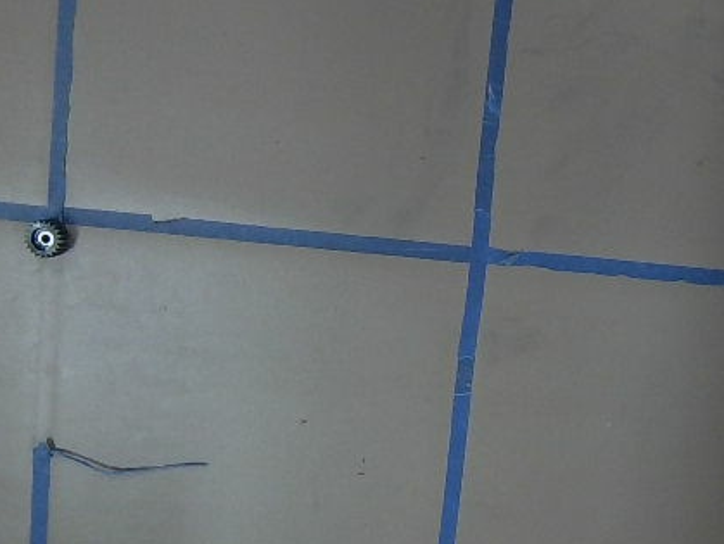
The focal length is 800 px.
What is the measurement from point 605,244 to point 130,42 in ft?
0.967

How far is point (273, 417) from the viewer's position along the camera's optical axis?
1.595 feet

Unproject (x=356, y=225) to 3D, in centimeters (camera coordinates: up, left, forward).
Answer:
(2.7, 0.3, 47.1)

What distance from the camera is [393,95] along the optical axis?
0.462 metres

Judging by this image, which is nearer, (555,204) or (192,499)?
(555,204)

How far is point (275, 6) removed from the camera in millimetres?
461

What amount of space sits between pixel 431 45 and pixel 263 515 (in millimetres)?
296

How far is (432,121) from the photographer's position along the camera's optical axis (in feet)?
1.517

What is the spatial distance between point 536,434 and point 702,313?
0.123 m

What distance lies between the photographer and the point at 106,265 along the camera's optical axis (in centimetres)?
48.2

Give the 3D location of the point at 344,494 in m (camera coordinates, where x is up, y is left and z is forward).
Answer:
(-0.135, 0.010, 0.489)

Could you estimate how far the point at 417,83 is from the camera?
46.1cm

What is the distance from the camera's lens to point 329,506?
490 mm

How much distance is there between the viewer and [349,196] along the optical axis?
47.0 centimetres

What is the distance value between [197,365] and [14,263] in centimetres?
11.9

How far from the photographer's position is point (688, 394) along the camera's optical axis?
0.470 meters

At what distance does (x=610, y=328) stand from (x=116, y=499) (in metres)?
0.314

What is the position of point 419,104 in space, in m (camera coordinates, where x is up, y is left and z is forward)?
(0.096, -0.033, 0.462)

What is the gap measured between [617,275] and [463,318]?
0.095 metres
